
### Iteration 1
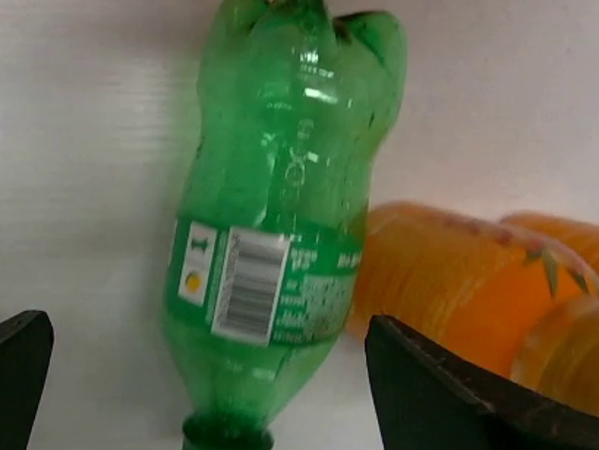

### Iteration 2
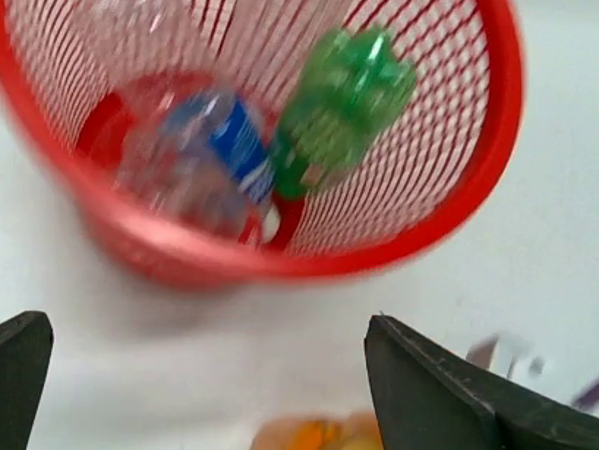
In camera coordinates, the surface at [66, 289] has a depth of 0.388 meters.
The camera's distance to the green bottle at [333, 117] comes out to 0.350 meters.
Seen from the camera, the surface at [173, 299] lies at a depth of 0.413 meters.
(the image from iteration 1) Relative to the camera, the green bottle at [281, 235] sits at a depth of 0.159 meters.
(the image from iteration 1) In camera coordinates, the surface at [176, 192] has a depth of 0.201 meters.
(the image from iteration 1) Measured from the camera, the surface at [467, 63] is 0.236 meters away.
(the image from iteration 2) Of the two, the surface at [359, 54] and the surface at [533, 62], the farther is the surface at [533, 62].
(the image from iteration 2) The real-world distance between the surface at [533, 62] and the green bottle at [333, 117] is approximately 0.357 meters.
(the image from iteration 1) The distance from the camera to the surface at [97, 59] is 0.182 meters.
